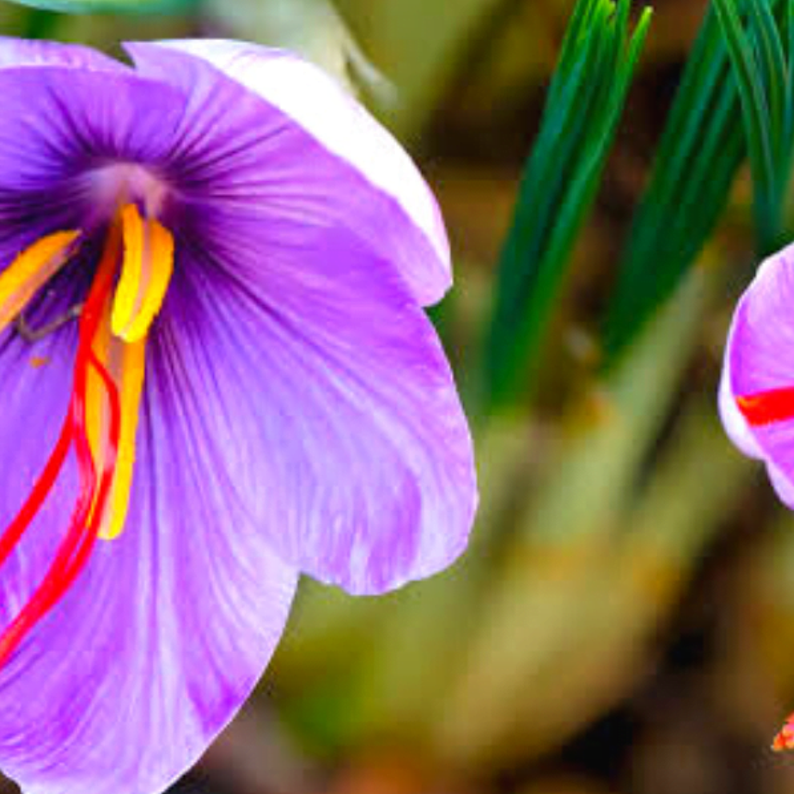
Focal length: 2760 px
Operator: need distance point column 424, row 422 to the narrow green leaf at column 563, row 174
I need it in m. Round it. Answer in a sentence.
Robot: Point column 424, row 422 and the narrow green leaf at column 563, row 174 are 0.02 meters apart.
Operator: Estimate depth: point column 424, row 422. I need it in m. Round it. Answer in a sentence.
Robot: The z-distance from the camera to point column 424, row 422 is 0.14 meters.
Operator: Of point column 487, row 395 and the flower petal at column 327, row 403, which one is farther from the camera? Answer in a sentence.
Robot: Measured from the camera, the farther of the flower petal at column 327, row 403 and point column 487, row 395 is point column 487, row 395.
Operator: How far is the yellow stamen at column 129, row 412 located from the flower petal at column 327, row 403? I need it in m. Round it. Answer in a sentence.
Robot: In the real scene, the yellow stamen at column 129, row 412 and the flower petal at column 327, row 403 are separated by 0.01 meters, point to point.
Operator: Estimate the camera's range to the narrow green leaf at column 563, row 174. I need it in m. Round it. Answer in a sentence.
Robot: The narrow green leaf at column 563, row 174 has a depth from the camera of 0.15 meters.
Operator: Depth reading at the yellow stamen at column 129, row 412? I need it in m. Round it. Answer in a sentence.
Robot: The camera sees the yellow stamen at column 129, row 412 at a depth of 0.14 meters.
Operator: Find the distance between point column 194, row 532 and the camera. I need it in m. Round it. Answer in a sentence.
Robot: The distance from the camera to point column 194, row 532 comes out to 0.15 meters.
